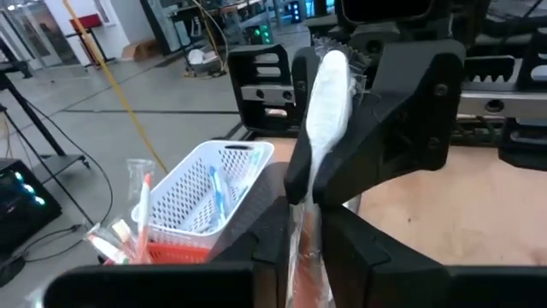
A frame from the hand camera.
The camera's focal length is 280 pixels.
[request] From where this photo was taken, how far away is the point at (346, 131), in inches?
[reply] 3.8 inches.
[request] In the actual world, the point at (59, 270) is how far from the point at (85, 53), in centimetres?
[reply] 580.5 centimetres.
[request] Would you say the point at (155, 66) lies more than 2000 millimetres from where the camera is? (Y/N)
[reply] Y.
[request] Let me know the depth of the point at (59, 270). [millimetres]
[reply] 1558 millimetres.
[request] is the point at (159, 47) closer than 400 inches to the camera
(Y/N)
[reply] Y.
